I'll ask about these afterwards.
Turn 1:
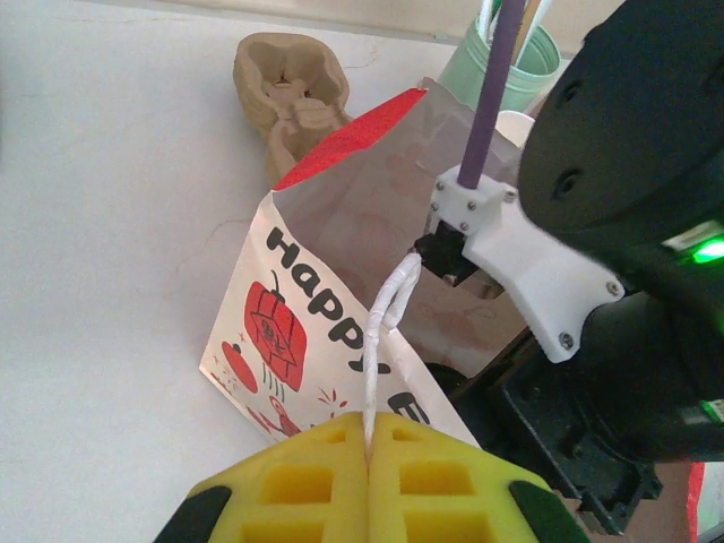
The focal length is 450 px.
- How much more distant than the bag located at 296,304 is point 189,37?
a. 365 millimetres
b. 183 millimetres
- a
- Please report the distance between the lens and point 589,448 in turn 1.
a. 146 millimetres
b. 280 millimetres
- a
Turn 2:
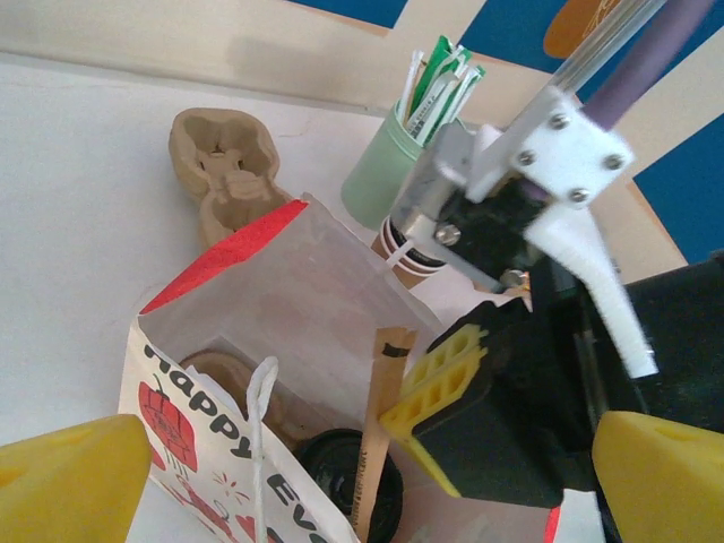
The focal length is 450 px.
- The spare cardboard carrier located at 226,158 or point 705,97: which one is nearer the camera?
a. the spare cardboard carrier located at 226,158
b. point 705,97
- a
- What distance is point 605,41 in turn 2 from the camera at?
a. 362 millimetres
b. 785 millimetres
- b
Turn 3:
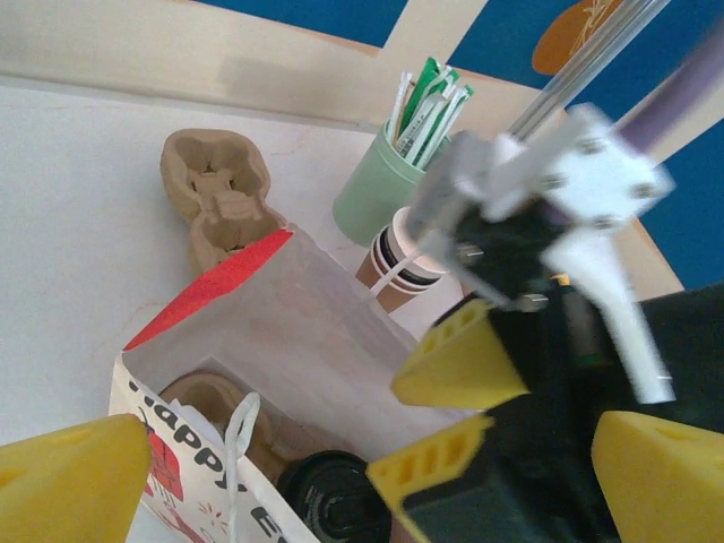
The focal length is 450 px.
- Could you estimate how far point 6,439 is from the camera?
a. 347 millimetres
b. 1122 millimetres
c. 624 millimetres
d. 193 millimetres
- a
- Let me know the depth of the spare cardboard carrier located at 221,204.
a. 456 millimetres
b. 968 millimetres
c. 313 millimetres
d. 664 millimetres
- a
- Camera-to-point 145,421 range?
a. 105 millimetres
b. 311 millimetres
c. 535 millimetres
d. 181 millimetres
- d
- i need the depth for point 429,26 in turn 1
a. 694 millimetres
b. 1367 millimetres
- a
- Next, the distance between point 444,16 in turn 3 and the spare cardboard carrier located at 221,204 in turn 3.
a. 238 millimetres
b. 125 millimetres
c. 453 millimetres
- c
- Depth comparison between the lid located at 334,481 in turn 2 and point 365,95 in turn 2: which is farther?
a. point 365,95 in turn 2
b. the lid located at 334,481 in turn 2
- a
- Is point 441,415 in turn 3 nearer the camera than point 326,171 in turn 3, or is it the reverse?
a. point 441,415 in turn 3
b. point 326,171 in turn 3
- a
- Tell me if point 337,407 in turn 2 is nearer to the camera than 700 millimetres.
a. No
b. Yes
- b
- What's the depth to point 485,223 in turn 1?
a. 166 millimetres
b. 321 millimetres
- a
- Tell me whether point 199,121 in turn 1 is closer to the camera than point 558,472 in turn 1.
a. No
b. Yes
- a
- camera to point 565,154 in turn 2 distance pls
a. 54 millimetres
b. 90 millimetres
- b
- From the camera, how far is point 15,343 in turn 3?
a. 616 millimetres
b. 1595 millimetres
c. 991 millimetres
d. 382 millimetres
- d
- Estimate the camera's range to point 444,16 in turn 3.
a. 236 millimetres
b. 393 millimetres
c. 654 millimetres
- c
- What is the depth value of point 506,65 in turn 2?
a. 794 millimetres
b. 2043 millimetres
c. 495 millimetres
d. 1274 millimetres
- a
